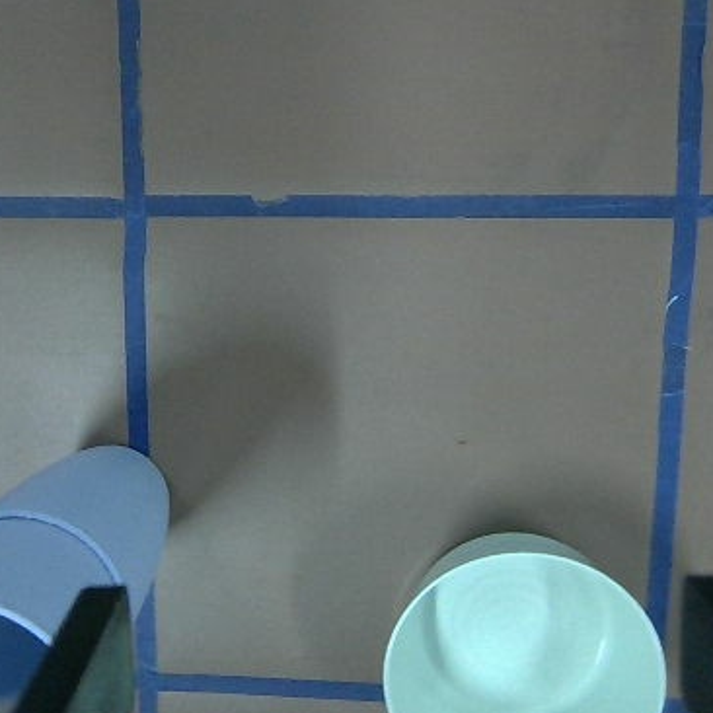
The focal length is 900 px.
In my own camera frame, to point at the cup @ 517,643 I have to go down.
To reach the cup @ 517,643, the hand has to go right.
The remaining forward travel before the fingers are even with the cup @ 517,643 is 0.26m.
